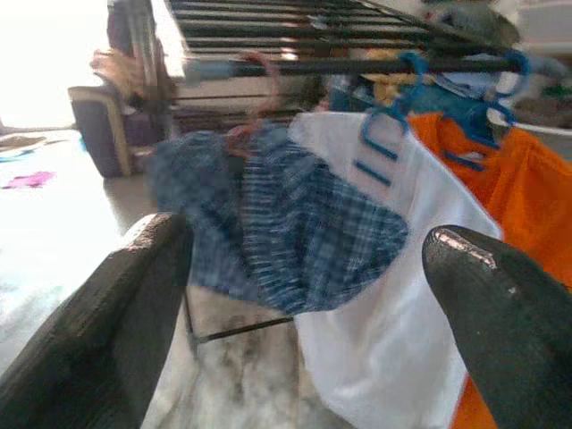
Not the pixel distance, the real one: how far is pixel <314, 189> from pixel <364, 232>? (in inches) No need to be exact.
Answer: I'd say 3 inches.
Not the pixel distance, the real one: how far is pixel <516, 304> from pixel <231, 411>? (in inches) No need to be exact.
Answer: I'd say 37 inches.
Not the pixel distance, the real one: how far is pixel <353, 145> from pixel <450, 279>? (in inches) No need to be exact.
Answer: I'd say 18 inches.
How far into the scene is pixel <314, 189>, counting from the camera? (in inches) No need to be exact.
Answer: I'd say 15 inches.
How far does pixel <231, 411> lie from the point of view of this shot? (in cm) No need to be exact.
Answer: 87 centimeters, roughly.
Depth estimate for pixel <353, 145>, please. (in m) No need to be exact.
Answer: Somewhere near 0.54 meters.
